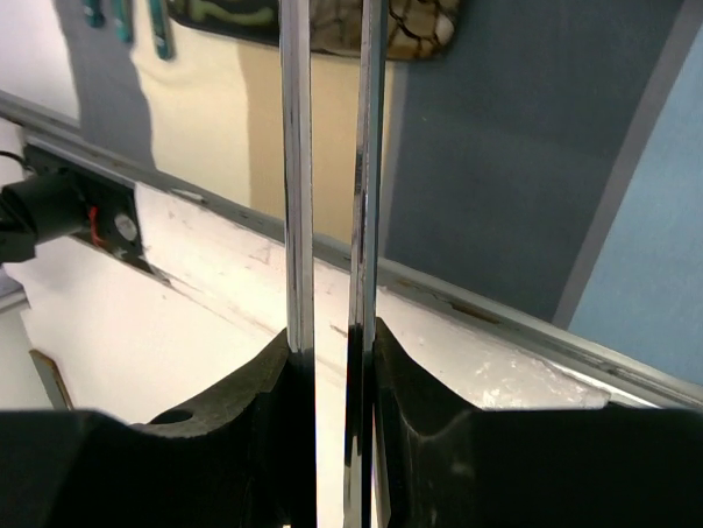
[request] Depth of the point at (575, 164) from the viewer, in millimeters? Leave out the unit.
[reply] 203
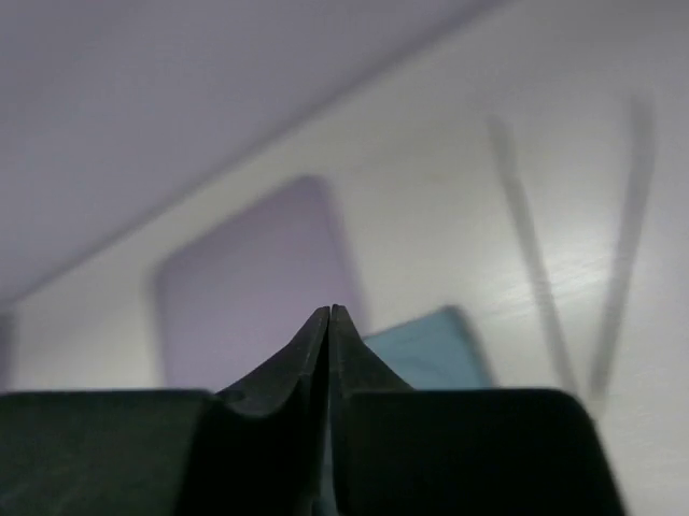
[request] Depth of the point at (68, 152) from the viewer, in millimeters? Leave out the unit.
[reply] 519
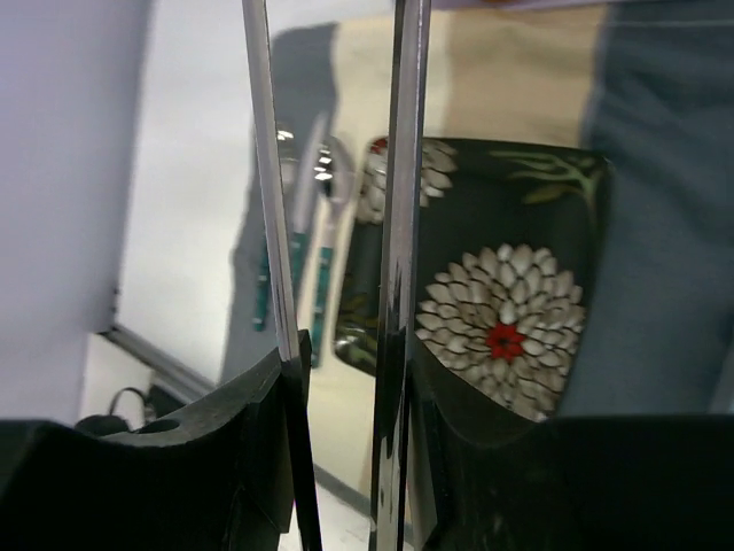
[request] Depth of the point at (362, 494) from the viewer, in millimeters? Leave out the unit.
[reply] 402
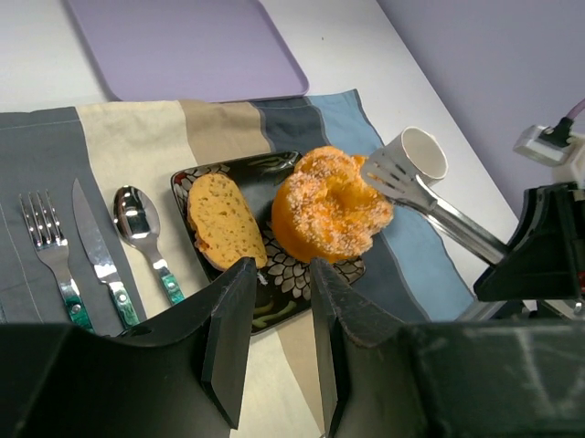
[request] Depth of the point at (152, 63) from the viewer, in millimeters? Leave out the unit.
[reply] 452
